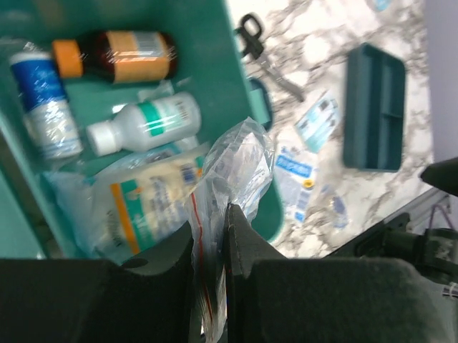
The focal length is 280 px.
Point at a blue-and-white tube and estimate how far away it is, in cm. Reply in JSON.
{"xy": [43, 103], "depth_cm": 21.9}
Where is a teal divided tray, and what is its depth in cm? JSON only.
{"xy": [376, 107], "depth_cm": 50.6}
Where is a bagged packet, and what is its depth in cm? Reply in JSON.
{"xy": [144, 207], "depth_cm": 24.7}
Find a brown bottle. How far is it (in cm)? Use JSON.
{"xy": [122, 58], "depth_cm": 23.5}
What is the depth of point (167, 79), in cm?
29.7
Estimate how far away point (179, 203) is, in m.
0.266
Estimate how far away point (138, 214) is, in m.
0.246
